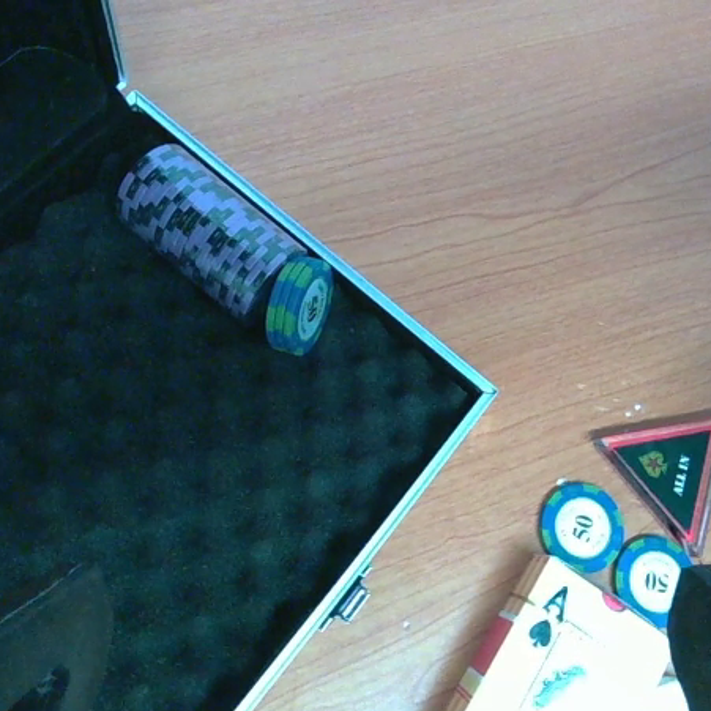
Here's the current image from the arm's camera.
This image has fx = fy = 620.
sideways offset of the red-black triangle from fingertips: Right 0.132 m
fingertip-to-case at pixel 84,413 lateral offset: Left 0.121 m
forward TCP travel left to the red-black triangle: 0.179 m
the blue disc at pixel 582,519 along-axis distance ahead of gripper: 0.157 m
the blue disc at pixel 582,519 left-right relation to gripper: Right
TCP to the case along tool axis: 0.143 m
